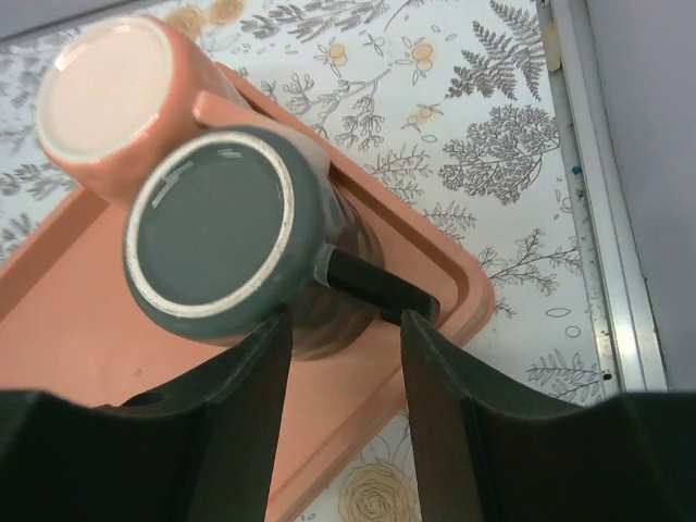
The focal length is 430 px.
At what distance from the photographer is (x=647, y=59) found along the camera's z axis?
0.213 m

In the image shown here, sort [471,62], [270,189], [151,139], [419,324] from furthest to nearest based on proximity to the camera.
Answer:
[471,62] > [151,139] > [270,189] > [419,324]

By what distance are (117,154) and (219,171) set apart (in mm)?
48

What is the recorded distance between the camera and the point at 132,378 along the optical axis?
251 millimetres

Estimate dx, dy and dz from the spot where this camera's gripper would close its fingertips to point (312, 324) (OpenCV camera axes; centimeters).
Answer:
(-1.3, 0.4, 1.9)

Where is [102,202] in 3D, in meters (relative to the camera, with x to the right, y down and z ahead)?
(-0.161, -0.041, 0.278)

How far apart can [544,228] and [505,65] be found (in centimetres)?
10.3

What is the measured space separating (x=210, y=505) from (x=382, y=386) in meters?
0.142

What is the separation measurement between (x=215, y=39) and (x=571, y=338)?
311 millimetres

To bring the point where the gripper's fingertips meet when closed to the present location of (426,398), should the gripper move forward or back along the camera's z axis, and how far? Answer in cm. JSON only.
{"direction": "back", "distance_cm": 5.3}

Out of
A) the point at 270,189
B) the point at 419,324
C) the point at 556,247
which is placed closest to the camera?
the point at 419,324

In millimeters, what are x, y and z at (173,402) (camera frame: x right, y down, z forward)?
(-29, 23, 71)

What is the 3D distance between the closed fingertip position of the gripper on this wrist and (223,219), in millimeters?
56

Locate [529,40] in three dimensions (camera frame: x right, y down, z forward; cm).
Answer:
(10.7, -13.3, 24.9)

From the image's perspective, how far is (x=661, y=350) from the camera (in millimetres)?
202

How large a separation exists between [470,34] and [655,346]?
20.4 cm

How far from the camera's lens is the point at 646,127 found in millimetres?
214

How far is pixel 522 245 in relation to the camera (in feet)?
0.735

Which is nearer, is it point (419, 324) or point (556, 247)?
point (419, 324)

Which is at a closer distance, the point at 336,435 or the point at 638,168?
the point at 336,435

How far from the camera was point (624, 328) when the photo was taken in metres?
0.208

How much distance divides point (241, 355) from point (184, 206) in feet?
0.261

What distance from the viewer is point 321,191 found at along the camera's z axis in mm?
150

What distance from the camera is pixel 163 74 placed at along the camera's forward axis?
0.566 feet

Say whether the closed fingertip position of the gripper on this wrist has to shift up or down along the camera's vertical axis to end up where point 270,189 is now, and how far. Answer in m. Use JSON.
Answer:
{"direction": "up", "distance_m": 0.046}

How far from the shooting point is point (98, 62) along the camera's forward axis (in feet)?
0.605

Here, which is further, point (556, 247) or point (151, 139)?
point (556, 247)
